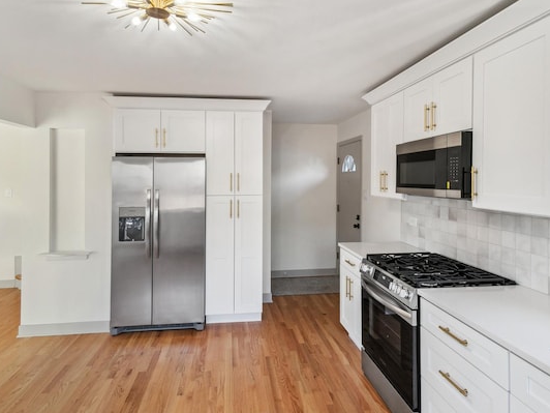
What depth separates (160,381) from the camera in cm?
255

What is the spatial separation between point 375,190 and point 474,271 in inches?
47.4

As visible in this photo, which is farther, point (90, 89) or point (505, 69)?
point (90, 89)

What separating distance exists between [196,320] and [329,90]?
2697mm

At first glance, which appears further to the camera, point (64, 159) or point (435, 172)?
point (64, 159)

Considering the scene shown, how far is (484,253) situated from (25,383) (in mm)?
3508

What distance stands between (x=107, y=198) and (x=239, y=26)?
235 centimetres

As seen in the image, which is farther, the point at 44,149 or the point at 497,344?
the point at 44,149

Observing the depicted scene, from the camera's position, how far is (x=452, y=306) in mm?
1686

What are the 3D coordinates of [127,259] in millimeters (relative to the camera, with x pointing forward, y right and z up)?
(3346, -1491, -534)

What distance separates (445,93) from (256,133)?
192cm

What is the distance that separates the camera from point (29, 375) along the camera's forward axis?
103 inches

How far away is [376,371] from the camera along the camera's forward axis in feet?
8.02

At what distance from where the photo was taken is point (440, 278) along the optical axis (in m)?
2.08

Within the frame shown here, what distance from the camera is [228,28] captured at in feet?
6.65

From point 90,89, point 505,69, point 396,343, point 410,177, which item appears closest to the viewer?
point 505,69

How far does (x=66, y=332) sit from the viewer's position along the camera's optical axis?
337cm

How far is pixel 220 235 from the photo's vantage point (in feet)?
11.9

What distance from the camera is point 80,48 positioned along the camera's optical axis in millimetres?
2307

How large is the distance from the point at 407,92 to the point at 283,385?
246 cm

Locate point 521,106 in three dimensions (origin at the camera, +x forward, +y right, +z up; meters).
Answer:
(1.65, 1.18, 0.48)

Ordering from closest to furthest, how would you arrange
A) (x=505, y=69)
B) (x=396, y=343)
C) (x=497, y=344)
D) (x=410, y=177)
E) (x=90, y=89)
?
(x=497, y=344) < (x=505, y=69) < (x=396, y=343) < (x=410, y=177) < (x=90, y=89)

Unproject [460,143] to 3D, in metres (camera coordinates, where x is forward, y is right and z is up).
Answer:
(2.01, 1.09, 0.37)
